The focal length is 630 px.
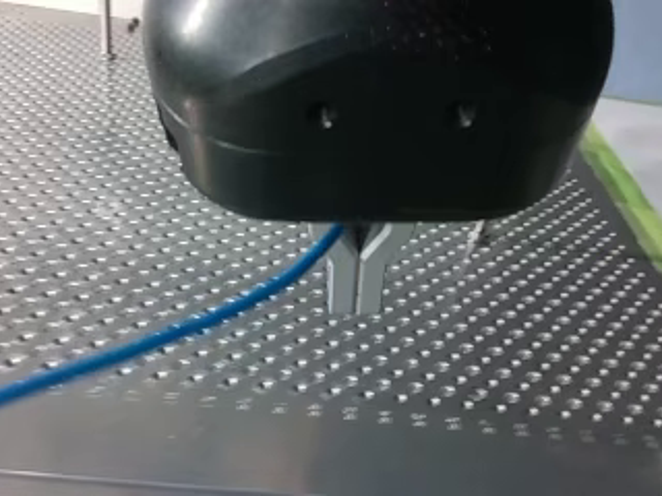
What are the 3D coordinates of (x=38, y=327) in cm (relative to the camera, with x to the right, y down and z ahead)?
(-17.2, 4.7, 36.4)

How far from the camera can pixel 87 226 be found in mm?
455

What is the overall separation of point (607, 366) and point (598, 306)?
68 millimetres

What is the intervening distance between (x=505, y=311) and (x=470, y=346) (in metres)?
0.053

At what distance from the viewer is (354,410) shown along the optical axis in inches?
13.89

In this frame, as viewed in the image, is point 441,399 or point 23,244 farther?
point 23,244

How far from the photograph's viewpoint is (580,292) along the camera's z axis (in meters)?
0.490

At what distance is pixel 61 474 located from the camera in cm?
29.0

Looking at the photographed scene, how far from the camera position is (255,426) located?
332mm

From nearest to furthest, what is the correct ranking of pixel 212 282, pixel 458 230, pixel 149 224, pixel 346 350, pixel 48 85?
1. pixel 346 350
2. pixel 212 282
3. pixel 149 224
4. pixel 458 230
5. pixel 48 85

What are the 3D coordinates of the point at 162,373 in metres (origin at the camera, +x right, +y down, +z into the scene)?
(-0.096, 0.071, 0.352)

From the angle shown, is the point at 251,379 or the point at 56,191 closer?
the point at 251,379

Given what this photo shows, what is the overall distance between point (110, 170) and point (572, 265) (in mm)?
390

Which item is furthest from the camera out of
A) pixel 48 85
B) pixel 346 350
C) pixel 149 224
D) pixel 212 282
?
pixel 48 85

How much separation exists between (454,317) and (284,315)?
0.392 feet

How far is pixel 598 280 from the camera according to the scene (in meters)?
0.509

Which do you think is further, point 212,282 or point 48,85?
point 48,85

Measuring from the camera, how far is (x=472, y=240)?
52.7 cm

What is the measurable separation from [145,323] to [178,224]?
0.114 metres

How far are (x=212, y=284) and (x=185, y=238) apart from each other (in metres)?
0.057

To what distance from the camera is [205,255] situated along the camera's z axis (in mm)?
449

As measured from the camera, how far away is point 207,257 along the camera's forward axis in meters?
0.448

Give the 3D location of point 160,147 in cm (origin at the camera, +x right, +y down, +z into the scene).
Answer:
(-15.6, -9.2, 57.4)
